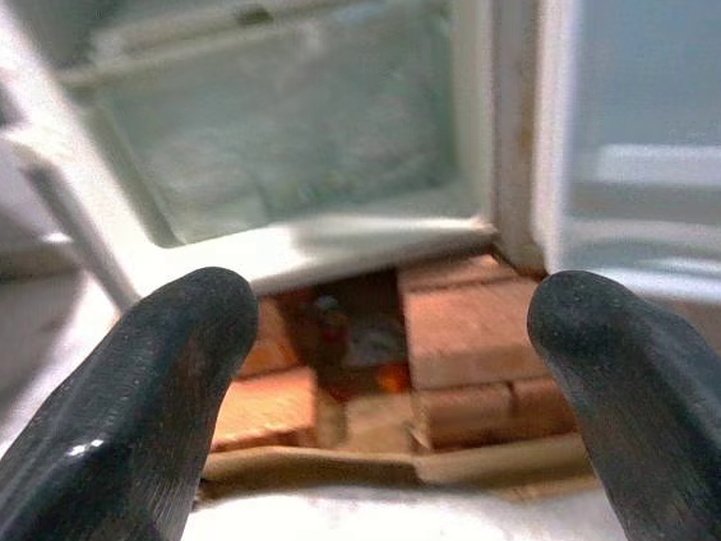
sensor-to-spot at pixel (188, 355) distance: 7.2 cm
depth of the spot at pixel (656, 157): 35.2 cm
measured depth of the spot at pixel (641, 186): 36.8 cm
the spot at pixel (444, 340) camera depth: 53.6 cm
